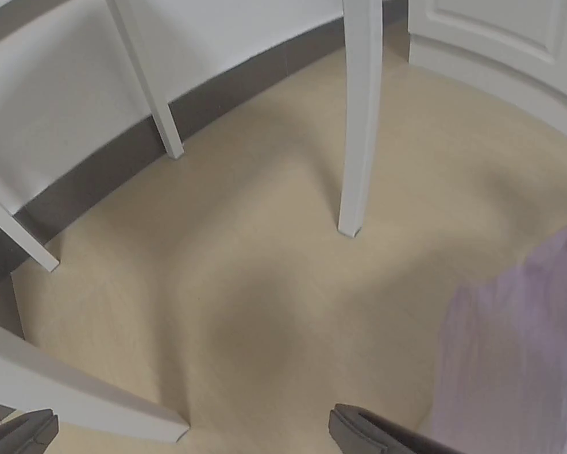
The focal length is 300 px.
Of the spot at pixel x=136, y=379 and the spot at pixel x=191, y=258, the one farther from the camera is the spot at pixel x=191, y=258.
Of the two, the spot at pixel x=365, y=183 and the spot at pixel x=175, y=132, the one nearest the camera is the spot at pixel x=365, y=183.
In camera coordinates, the spot at pixel x=72, y=105 has a depth of 0.398 m.
Depth-wise, of the spot at pixel x=25, y=269 and the spot at pixel x=240, y=134, the nearer is the spot at pixel x=25, y=269.
